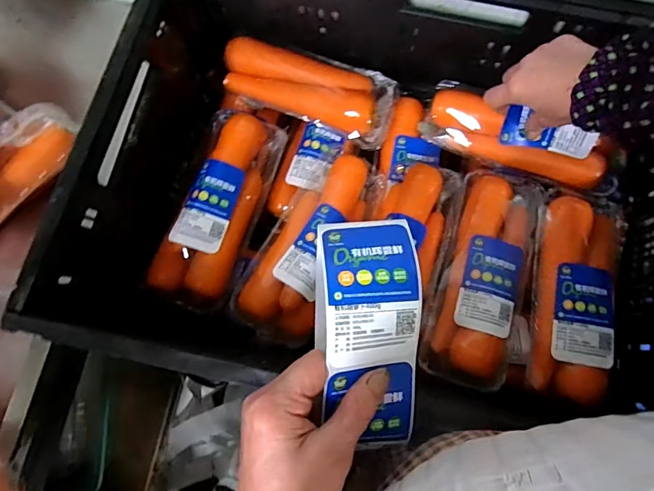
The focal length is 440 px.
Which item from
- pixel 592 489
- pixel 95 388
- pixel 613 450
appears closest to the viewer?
pixel 592 489

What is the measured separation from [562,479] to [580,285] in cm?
33.5

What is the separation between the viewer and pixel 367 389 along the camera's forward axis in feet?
0.921

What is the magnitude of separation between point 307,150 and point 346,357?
0.320 metres

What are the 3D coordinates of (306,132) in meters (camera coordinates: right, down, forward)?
(-0.024, -0.142, 0.545)

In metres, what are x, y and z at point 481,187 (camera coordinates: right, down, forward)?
(0.178, -0.067, 0.489)

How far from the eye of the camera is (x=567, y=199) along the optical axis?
46.3 centimetres

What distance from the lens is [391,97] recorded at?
0.525m

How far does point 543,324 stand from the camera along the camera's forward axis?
0.450 m

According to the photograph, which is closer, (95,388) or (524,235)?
(524,235)

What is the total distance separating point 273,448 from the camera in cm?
25.3

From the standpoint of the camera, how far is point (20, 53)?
617 millimetres

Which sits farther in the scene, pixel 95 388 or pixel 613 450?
pixel 95 388

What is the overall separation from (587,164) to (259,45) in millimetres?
408

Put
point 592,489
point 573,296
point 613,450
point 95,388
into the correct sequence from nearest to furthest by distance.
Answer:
point 592,489
point 613,450
point 573,296
point 95,388

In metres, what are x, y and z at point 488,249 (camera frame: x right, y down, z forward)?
(0.175, 0.004, 0.465)

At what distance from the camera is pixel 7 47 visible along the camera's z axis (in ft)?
1.988

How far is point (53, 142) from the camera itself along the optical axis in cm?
50.0

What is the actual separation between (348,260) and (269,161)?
288 mm

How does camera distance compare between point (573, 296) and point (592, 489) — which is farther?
point (573, 296)

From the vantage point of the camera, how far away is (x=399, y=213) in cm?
50.4

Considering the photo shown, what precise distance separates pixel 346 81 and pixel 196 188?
0.217 m

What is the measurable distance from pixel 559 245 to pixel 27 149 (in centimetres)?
57.7
